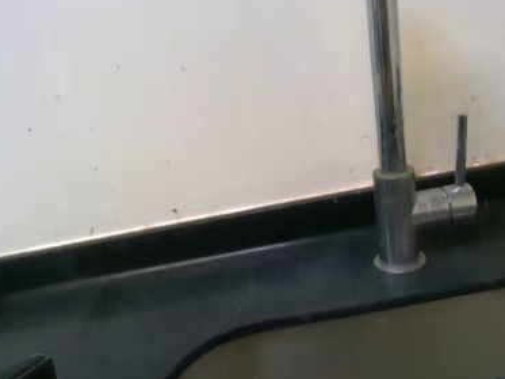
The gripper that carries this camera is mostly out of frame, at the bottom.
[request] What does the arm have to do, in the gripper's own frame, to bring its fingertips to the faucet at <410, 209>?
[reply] 4.7 inches right / 3.7 inches down / 11.4 inches forward
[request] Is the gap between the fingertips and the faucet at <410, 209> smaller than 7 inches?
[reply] No
